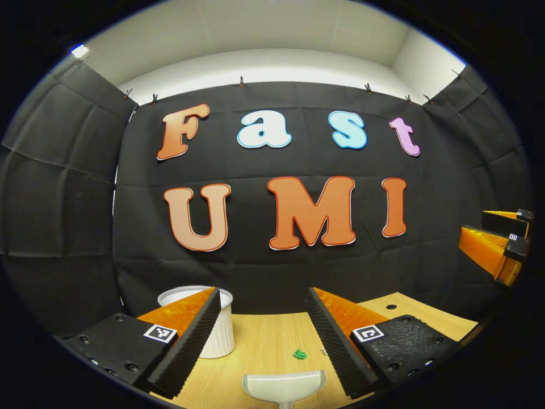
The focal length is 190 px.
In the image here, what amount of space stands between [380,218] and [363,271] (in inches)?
10.04

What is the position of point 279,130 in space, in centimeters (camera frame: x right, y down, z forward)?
(3.4, -34.7, 69.9)

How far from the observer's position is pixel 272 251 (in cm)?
62.7

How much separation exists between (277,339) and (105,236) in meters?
0.832

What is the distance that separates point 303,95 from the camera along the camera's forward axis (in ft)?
2.430

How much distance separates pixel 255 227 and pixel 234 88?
2.565ft

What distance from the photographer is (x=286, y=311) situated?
23.89 inches

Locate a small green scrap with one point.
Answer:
(300, 354)

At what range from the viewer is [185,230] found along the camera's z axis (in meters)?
0.622

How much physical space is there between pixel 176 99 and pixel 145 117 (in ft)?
0.669

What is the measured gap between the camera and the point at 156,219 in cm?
62.4

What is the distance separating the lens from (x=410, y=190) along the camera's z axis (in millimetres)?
681

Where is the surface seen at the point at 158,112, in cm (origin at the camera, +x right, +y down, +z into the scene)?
(-59.6, -56.6, 70.5)

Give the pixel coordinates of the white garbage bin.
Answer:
(218,335)

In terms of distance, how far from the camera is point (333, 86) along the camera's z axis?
0.766 meters

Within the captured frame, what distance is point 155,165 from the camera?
0.656 metres

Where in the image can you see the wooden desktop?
(261, 341)
